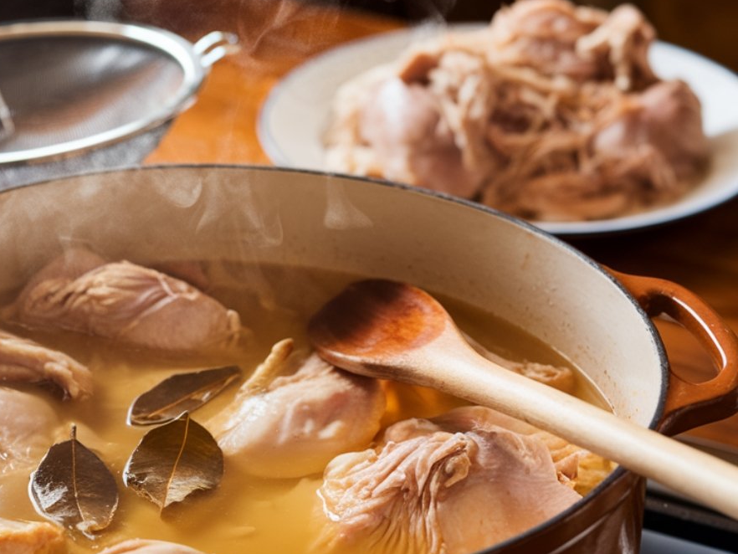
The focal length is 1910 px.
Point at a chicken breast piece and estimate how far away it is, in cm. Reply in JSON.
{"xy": [440, 492], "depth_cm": 59.4}
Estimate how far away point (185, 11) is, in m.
1.168
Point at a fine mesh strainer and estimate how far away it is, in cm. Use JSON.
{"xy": [4, 94], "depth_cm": 100.1}
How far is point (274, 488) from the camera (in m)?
0.639
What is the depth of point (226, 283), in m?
0.755
